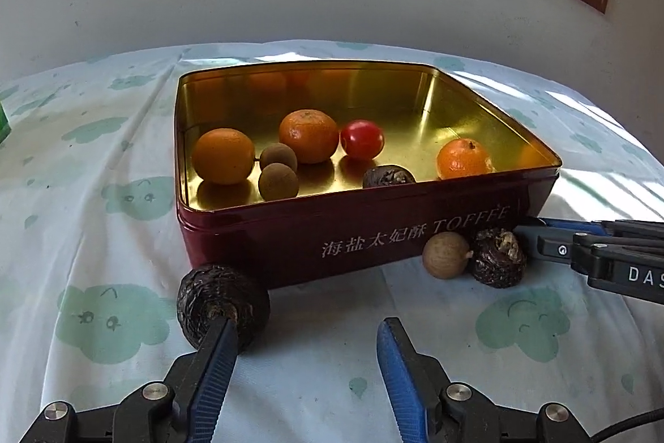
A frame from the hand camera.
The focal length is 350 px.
To push the smaller orange fruit at x=223, y=152 away from the red tomato at x=362, y=137, which side of the smaller orange fruit at x=223, y=152 does my hand go on, right or left, from the camera's view?
=> Right
A speaker who always confuses left and right asks for 'the left one' of the red tomato at x=362, y=137 and the smaller orange fruit at x=223, y=152 in this picture. Which do they actually want, the smaller orange fruit at x=223, y=152 or the red tomato at x=362, y=137?
=> The red tomato
If y counts upward from the bottom of the image, does max(y of the wrinkled dark fruit at x=211, y=290, y of the smaller orange fruit at x=223, y=152) equal the y of the wrinkled dark fruit at x=211, y=290?
=> No
Cutting a taut straight cable from the camera to each object, which object, the red tomato at x=362, y=137 or the wrinkled dark fruit at x=211, y=290, gets the shorter cable?
=> The wrinkled dark fruit
